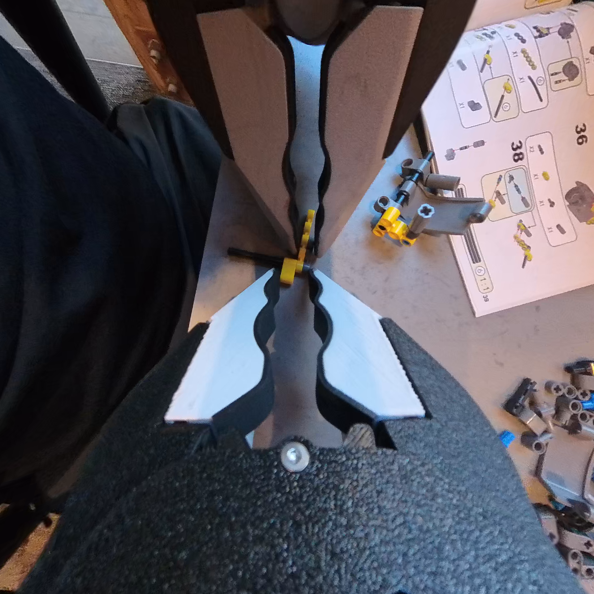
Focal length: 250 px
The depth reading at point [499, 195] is 15.7cm.
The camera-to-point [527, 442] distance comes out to 14.6cm.
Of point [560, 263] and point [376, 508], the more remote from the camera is point [560, 263].
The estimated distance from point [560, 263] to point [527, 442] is 11.1cm.
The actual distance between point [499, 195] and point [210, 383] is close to 19.6cm.
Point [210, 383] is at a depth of 7.1cm.
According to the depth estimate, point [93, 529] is 4.5cm from the camera.
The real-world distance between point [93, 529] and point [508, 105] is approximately 25.3cm.
